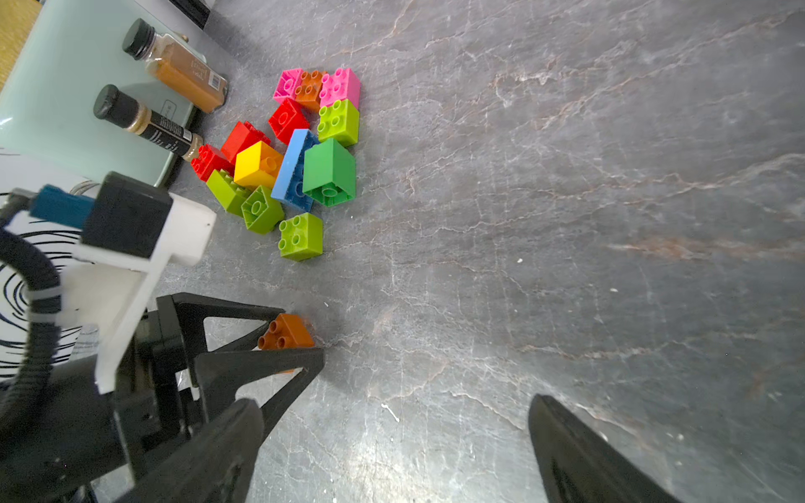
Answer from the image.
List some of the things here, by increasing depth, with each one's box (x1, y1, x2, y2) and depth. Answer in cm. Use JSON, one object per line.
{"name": "green toy block", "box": [302, 138, 356, 207], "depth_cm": 22.3}
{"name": "green toy block", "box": [278, 213, 323, 262], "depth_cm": 23.5}
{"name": "blue toy block", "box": [271, 129, 319, 212], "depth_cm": 24.6}
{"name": "lime green toy block", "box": [317, 99, 360, 147], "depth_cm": 24.7}
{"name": "pink toy block", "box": [320, 68, 361, 109], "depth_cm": 26.4}
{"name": "green toy block", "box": [242, 185, 285, 234], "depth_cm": 27.3}
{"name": "yellow toy block", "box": [234, 141, 283, 189], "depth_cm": 27.6}
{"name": "green toy block", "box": [206, 170, 252, 217], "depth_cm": 28.5}
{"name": "red toy block", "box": [268, 99, 310, 145], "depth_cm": 29.0}
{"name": "red toy block", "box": [221, 122, 270, 164], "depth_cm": 30.3}
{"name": "pink toy block", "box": [273, 68, 303, 104], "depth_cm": 30.5}
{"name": "red toy block", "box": [191, 144, 235, 182], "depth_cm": 31.1}
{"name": "spice bottle", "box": [93, 84, 204, 162], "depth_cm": 32.3}
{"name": "spice bottle", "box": [122, 19, 228, 113], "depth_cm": 34.9}

